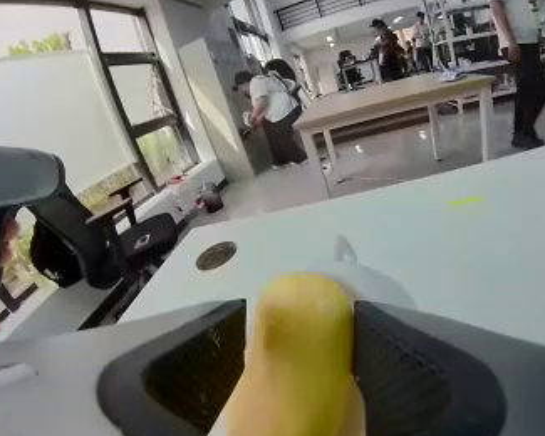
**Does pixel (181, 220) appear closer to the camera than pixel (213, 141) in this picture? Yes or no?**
yes

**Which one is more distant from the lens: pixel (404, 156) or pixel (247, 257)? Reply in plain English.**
It would be pixel (404, 156).

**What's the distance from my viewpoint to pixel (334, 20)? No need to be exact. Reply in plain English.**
That's 13 ft.

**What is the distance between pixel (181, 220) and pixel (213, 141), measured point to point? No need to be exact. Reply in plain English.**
roughly 4 ft

